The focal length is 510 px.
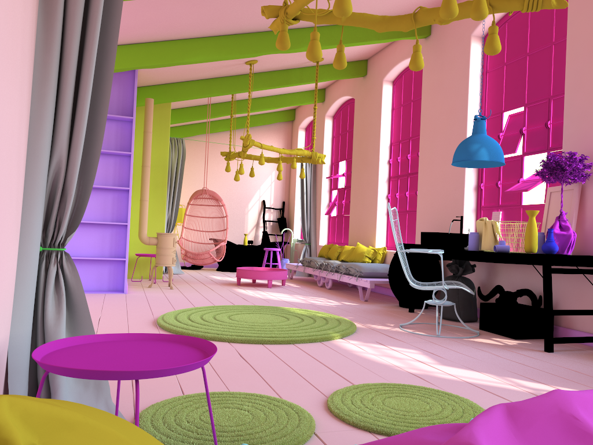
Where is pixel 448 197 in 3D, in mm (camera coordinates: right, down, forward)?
(2012, -412, 6798)

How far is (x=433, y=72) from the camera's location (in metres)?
7.28

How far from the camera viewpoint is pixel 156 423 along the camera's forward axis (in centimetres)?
222

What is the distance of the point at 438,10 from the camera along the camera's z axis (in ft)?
11.1

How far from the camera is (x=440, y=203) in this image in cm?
695

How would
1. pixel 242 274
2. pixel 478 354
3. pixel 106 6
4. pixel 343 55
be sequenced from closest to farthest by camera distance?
pixel 106 6
pixel 343 55
pixel 478 354
pixel 242 274

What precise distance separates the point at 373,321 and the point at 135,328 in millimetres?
2422

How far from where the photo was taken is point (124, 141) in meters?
7.01

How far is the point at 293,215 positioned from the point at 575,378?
9.68 m

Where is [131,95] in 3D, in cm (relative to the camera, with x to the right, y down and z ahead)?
(-227, -182, 704)

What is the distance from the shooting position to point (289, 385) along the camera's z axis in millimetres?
2991

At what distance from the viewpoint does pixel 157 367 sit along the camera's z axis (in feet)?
5.39

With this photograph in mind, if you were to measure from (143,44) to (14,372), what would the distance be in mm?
4940

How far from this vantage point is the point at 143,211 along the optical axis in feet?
24.9

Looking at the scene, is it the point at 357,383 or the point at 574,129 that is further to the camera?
the point at 574,129

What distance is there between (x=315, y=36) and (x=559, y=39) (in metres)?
3.66

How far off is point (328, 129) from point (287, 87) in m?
1.40

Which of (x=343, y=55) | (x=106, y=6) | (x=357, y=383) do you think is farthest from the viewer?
(x=343, y=55)

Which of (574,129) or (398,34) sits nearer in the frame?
(574,129)

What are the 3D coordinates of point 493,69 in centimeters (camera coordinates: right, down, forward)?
(245, -198, 641)

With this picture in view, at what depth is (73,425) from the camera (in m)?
0.62

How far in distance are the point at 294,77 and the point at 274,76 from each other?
35 centimetres
